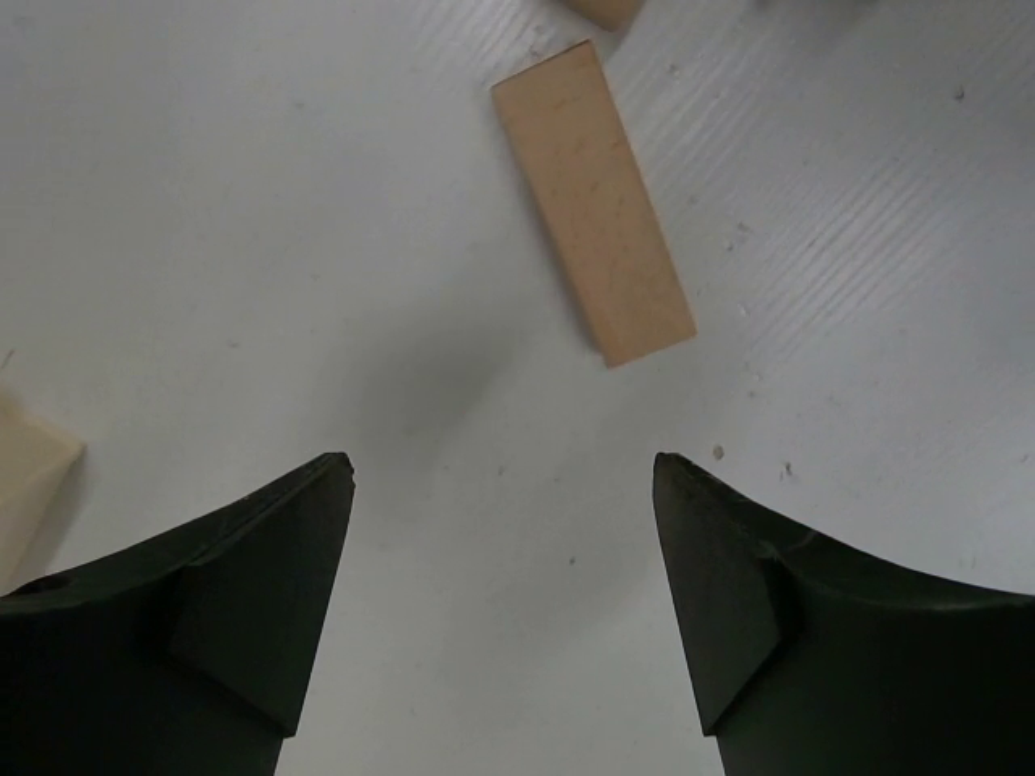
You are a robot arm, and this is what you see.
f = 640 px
Would you mind estimating how wide the long pale block @ <558, 113> is, in mm? No need to be exact. -> 29
Estimate the distance from the camera to the long pale block @ <558, 113>. (Unit: mm) No need to be exact. -> 170
How long is the long pale block @ <558, 113> in actual size, in mm? No need to be exact. -> 87
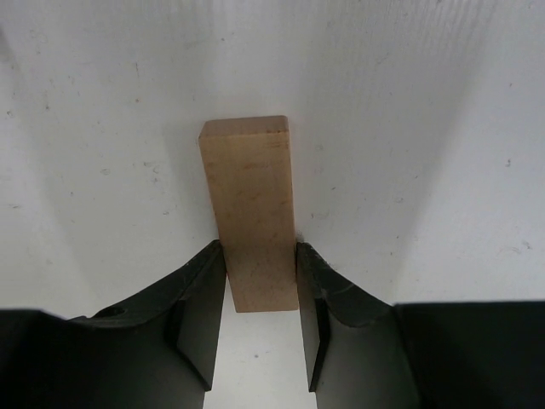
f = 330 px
Estimate the distance from the camera to the long pale block. (Unit: mm) No need to be exact. -> 108
